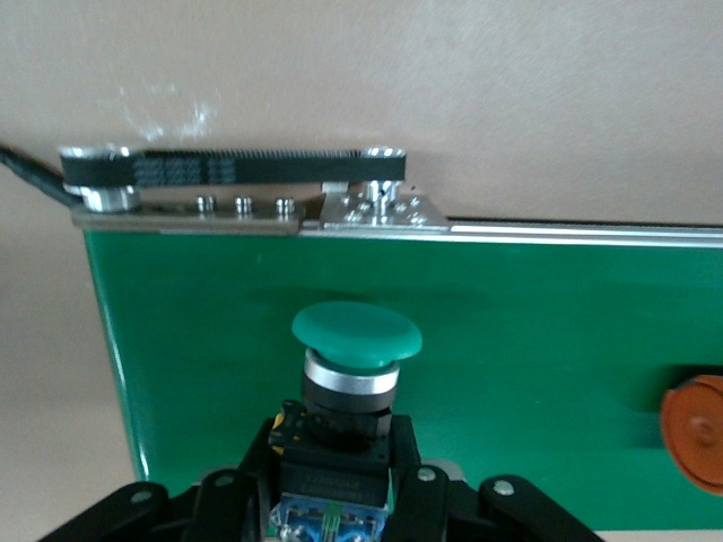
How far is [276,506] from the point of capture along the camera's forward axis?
0.136m

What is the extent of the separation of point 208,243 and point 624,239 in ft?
0.501

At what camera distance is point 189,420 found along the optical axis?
184 millimetres

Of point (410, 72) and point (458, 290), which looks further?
point (410, 72)

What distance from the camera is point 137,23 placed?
7.43 inches

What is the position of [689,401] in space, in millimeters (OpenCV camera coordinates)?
(135, 52, 180)

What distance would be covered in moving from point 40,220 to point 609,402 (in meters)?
0.282

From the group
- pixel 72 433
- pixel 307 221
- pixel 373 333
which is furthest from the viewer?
pixel 72 433

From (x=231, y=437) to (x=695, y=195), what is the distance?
0.854 ft

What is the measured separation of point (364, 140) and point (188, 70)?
86mm

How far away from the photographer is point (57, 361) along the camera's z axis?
24.8 cm

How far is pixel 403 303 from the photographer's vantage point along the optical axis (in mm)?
166

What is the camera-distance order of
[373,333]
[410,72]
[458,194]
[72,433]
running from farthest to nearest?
[72,433] → [458,194] → [410,72] → [373,333]

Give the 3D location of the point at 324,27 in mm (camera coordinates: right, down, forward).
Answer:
(-18, -110, 193)

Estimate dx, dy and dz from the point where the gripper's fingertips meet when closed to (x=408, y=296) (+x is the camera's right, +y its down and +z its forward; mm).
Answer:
(27, -55, 1)

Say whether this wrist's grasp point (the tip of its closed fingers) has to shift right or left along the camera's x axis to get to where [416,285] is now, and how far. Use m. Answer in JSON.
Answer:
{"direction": "right", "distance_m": 0.029}

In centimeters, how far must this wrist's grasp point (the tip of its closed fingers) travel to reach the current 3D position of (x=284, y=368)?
3.5

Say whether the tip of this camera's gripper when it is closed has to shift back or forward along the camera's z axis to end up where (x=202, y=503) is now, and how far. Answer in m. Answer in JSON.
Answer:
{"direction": "back", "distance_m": 0.060}

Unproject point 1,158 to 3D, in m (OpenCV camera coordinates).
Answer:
(-0.170, -0.055, 0.203)

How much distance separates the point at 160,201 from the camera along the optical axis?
159 millimetres

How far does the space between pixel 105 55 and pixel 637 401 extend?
0.278 m

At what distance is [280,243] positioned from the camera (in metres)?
0.157

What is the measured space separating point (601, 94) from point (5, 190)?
293 mm

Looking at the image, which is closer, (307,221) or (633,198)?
(307,221)

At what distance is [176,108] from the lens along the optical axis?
0.663 ft

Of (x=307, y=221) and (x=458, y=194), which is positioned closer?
(x=307, y=221)

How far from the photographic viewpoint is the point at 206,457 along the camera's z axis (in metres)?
0.191
